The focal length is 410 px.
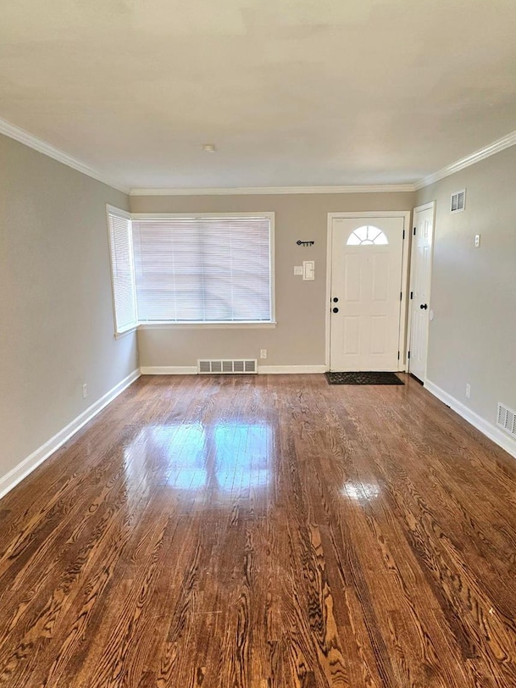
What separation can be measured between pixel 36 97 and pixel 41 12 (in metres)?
0.93

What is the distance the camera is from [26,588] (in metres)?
1.96

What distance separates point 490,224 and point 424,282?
1569mm

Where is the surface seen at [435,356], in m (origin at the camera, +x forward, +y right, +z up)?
(4.81, 2.08, -0.15)

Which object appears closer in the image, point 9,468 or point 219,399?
point 9,468

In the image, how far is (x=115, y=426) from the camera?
4.00m

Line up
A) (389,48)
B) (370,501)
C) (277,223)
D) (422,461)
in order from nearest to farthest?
(389,48) → (370,501) → (422,461) → (277,223)

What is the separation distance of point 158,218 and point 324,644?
201 inches

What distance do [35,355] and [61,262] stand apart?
923 millimetres

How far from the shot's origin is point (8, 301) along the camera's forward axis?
9.41ft

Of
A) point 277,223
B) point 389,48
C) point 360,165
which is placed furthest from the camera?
point 277,223

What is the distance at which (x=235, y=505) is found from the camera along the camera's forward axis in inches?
104

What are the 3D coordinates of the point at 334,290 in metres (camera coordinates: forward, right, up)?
(5.62, 1.05, 0.74)

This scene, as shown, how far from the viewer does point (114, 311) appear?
4.91 m

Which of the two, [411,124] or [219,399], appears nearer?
[411,124]

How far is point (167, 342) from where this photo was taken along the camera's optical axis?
19.1 ft

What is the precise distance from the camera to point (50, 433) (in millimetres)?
3439

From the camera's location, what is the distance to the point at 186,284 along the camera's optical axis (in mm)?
5707

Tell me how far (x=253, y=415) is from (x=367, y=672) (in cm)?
278

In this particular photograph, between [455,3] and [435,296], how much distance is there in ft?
11.6

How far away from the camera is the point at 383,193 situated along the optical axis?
5.41 metres

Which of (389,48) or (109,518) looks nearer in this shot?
(389,48)

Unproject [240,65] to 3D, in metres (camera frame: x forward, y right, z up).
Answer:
(2.02, -0.09, 1.36)
